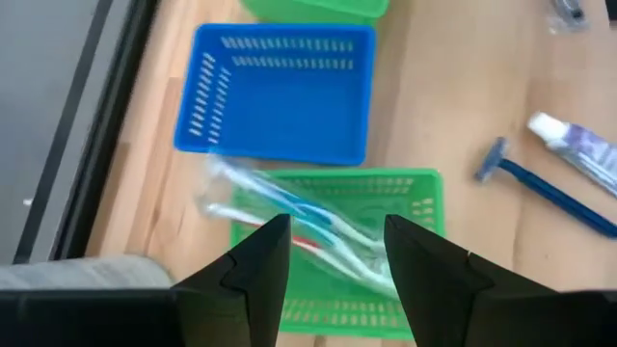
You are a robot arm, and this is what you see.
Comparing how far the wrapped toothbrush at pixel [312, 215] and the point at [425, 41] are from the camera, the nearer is the wrapped toothbrush at pixel [312, 215].
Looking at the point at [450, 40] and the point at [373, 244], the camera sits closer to the point at [373, 244].
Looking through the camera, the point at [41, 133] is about 338mm away.
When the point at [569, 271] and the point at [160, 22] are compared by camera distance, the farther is the point at [160, 22].
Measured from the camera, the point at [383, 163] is 280mm away.
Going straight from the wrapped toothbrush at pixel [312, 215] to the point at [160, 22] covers 282mm.
